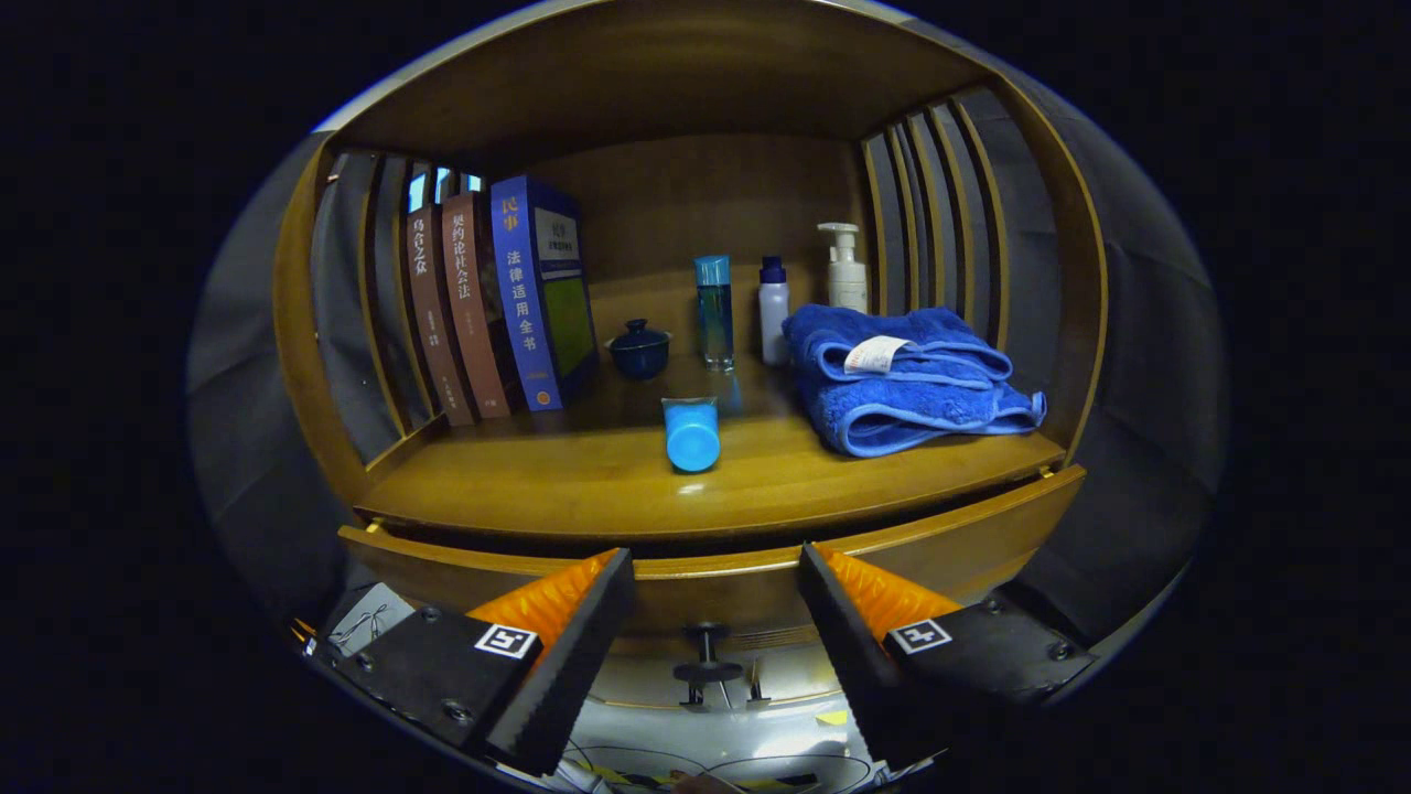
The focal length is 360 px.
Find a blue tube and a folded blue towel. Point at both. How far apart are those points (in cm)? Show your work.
Blue tube: at (691, 431), depth ≈ 20.3 cm
Folded blue towel: at (908, 392), depth ≈ 19.1 cm
Difference across the image ≈ 13.0 cm
Depth difference = 20.3 − 19.1 = 1.2 cm
Distance = √(difference across the image² + depth difference²) = √(13.0² + 1.2²) = 13.1 cm
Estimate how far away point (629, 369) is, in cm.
37.4
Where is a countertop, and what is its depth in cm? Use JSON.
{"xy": [551, 485], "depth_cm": 20.5}
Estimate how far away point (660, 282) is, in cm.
44.5
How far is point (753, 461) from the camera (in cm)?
21.5
